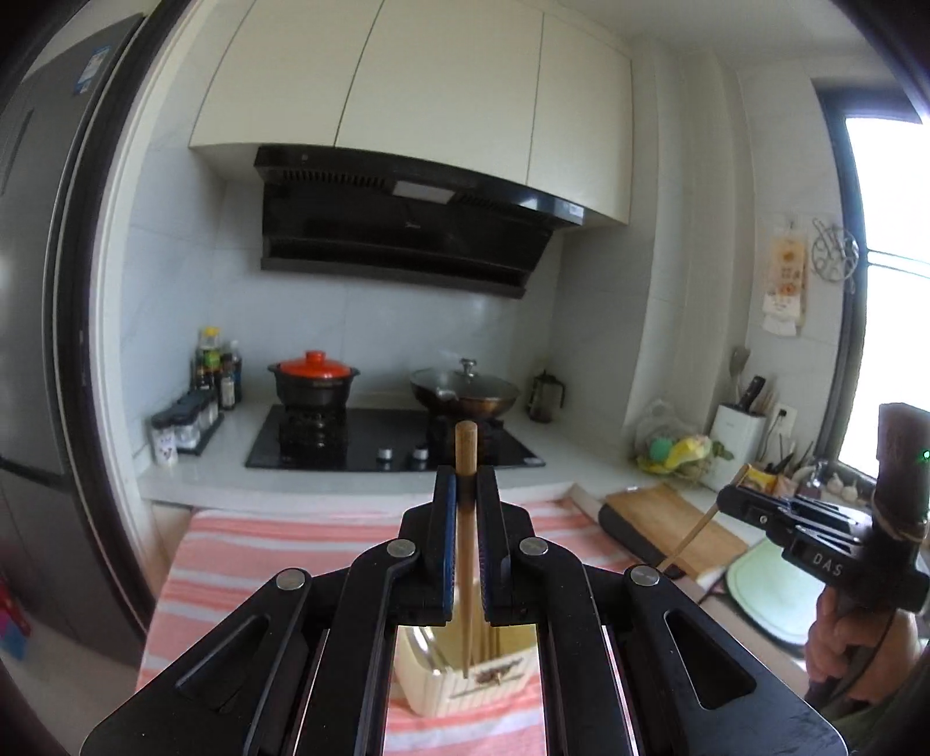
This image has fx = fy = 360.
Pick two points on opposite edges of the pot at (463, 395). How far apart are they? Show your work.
True size ≈ 30.9 cm
Opposite edges: (412, 389), (518, 389)
Apparent size = 518 - 412 = 106 px
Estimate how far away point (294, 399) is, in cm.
83.7
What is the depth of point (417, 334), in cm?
124.6
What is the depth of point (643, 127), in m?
0.86
